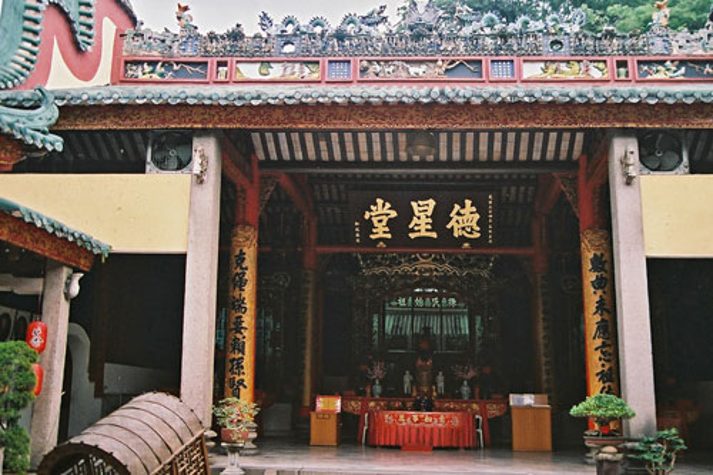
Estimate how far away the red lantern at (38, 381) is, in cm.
759.6
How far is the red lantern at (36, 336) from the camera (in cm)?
785.2
